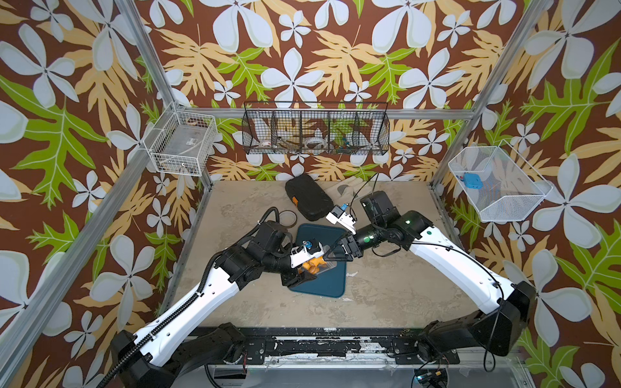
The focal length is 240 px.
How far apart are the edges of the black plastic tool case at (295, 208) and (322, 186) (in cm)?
17.3
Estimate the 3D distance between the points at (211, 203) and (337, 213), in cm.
76.6
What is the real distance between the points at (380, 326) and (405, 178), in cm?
76.6
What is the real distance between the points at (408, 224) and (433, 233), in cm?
5.3
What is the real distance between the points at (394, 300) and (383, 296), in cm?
4.1
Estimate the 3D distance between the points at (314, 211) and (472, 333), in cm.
68.3
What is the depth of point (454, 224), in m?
1.12
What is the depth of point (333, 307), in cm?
84.6
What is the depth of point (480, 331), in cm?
44.9
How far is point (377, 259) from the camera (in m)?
0.97
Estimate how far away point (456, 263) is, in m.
0.47
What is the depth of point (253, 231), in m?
0.57
